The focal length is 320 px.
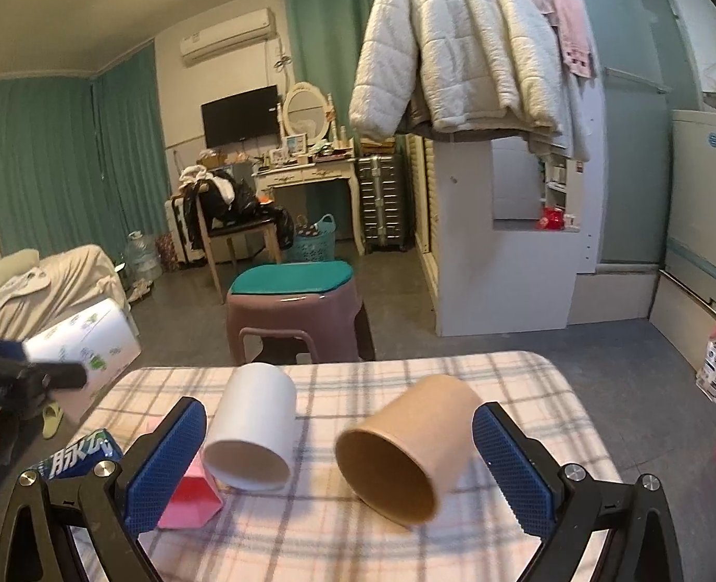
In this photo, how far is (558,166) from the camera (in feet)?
7.497

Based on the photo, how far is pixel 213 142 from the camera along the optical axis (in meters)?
2.443

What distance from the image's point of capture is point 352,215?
7.992 ft

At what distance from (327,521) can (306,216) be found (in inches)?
98.38

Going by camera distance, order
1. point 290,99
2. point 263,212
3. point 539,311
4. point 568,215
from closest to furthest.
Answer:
point 568,215, point 539,311, point 263,212, point 290,99

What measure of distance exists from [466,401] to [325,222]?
6.475 feet

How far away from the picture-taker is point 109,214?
9.135 feet

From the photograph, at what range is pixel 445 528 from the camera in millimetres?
177

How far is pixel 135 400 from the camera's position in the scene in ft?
1.067

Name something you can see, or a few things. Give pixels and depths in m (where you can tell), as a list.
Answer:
- teal cushion (293, 278): 0.770 m
- checked tablecloth (341, 557): 0.164 m
- pink carton (190, 501): 0.177 m
- plain white cup (252, 427): 0.207 m
- brown cup (405, 453)

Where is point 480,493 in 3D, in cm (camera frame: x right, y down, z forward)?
(9.8, 15.4, 19.9)

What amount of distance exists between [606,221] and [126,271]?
3437 millimetres

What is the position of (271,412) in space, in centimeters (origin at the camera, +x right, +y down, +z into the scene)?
(-6.7, 9.4, 23.1)

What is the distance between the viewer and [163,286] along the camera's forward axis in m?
2.255

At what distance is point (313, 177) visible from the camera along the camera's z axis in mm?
2151

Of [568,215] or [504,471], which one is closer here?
[504,471]

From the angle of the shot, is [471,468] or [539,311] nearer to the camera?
[471,468]

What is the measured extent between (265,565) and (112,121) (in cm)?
412.2
